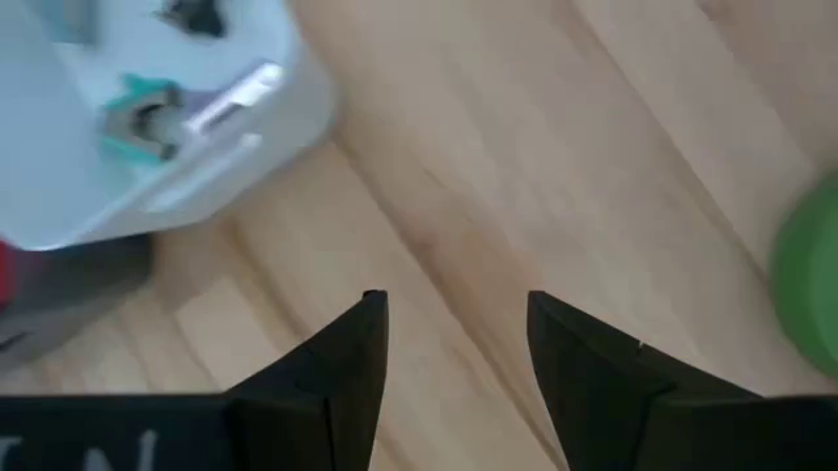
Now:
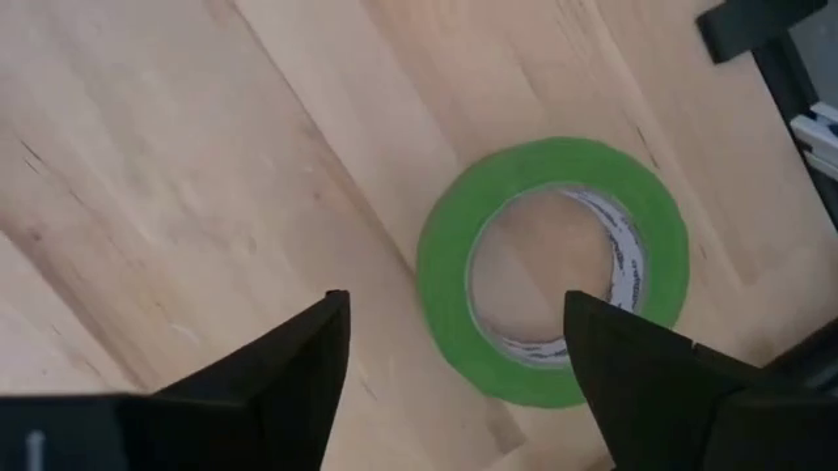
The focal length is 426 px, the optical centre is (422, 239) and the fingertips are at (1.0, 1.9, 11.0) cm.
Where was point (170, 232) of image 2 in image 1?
[536, 238]
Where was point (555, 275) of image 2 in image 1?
out of view
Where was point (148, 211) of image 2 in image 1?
[518, 221]
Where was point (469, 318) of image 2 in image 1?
out of view
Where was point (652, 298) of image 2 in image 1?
out of view
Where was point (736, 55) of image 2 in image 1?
out of view
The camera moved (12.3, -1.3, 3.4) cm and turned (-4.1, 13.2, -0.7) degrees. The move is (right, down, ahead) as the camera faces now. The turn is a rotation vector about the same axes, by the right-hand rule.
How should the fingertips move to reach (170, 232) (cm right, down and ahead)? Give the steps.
In image 1: (536, 238)
Lens distortion: small
Corrected for the turn = (536, 238) rotated by (4.1, -13.2, 0.7) degrees = (436, 209)
Disparity in x = 436 - 170 = 266 px
Pixels from centre = 436 - 422 = 14 px
Depth = (focal length * move right - pixels from centre * move ahead) / disparity = (426 * 12.3 - 14 * 3.4) / 266 = (5239.8 - 47.6) / 266 = 5192.2 / 266 = 19.5 cm
Right of the camera ≈ -11.7 cm
Down from the camera ≈ -0.4 cm
Offset = (right, down, depth) - fingertips = (-11.7, -0.4, 19.5) - (1.0, 1.9, 11.0) = (-12.7, -2.3, 8.5) cm
Between the fingers? no
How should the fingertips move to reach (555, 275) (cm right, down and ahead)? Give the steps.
In image 1: out of view, so can't triangulate
Estimated depth ≈ 21.7 cm
Right of the camera = (x - centre x) * depth / focal length = (555 - 422) * 21.7 / 426 = 6.8 cm
Down from the camera = (y - centre y) * depth / focal length = (275 - 239) * 21.7 / 426 = 1.8 cm
Offset = (right, down, depth) - fingertips = (6.8, 1.8, 21.7) - (1.0, 1.9, 11.0) = (5.8, -0.1, 10.7) cm
Between the fingers? no
